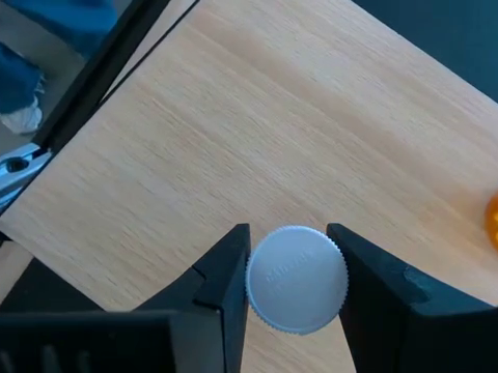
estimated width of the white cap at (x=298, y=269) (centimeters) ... 2.5
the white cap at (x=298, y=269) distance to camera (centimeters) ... 8.5
